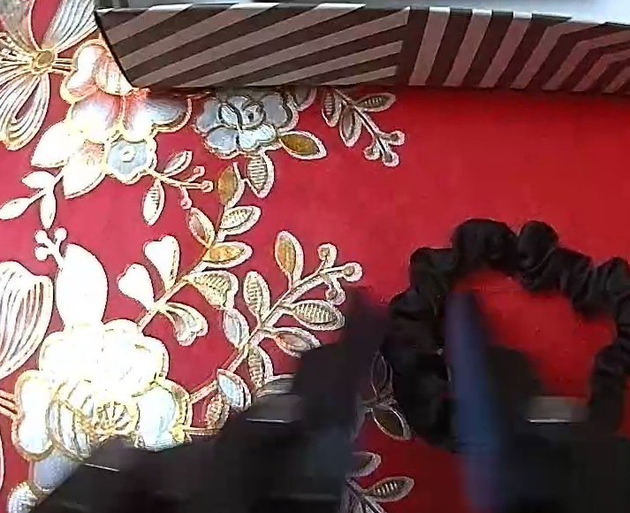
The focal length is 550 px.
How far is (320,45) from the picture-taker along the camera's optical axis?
12.6 centimetres

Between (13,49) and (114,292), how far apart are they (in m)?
0.10

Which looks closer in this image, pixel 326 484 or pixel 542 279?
pixel 326 484

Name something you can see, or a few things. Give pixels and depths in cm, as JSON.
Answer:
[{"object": "black scrunchie", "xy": [532, 317], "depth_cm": 13.0}]

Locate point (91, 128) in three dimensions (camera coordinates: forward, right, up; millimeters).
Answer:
(149, -67, 35)

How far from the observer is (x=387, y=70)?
0.14 meters

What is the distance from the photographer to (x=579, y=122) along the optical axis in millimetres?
145

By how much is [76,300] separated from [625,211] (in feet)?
0.50

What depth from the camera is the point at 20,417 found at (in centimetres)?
12.8

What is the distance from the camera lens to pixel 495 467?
0.07 meters

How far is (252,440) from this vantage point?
0.256 feet

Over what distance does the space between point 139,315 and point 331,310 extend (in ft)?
0.16

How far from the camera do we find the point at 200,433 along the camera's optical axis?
0.13 meters

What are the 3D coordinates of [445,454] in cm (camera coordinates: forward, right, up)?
(12.3, 2.9, -4.8)

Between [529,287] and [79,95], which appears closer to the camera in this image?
[529,287]

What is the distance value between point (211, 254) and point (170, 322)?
0.02 m

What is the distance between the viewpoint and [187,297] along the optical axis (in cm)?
13.5
